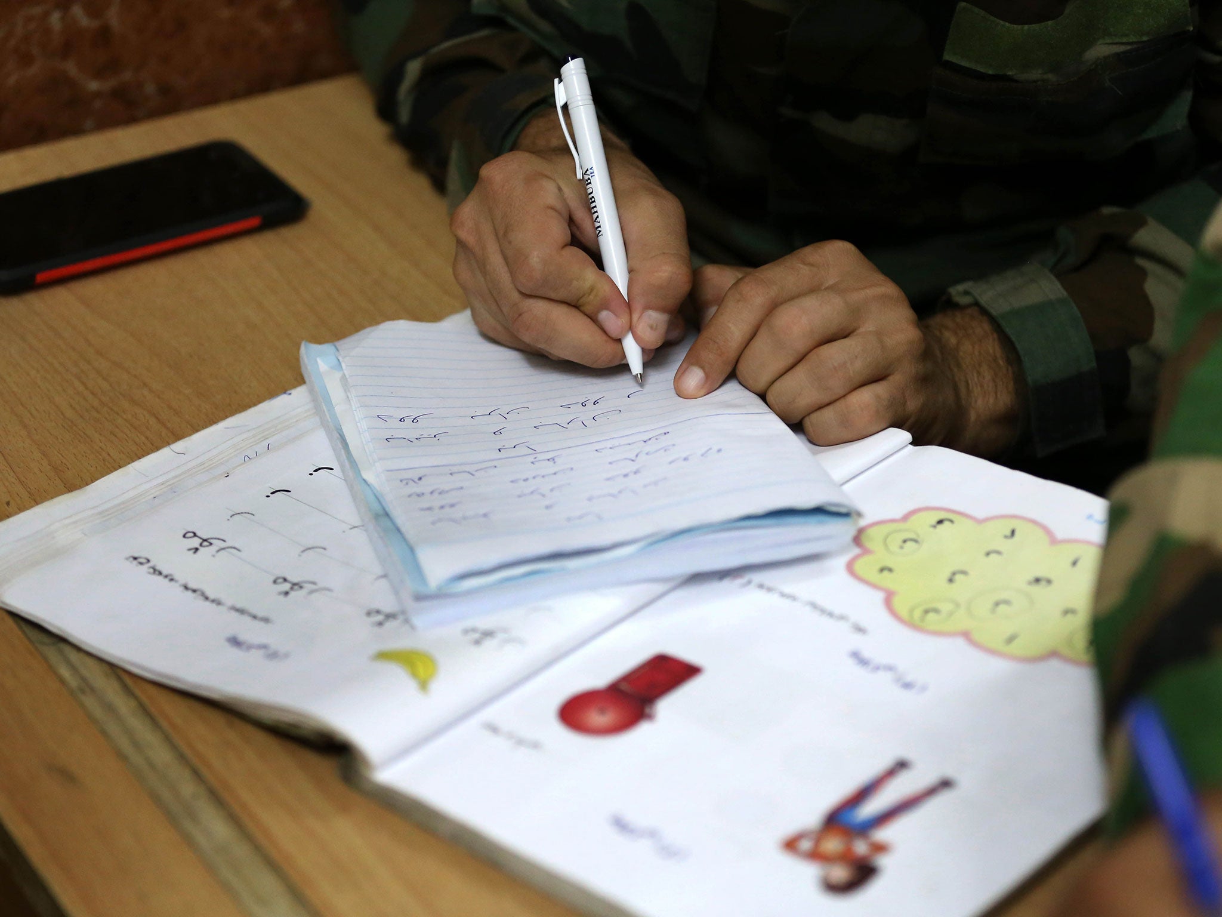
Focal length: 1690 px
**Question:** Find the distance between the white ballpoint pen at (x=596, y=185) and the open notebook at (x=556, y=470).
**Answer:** 125 mm.

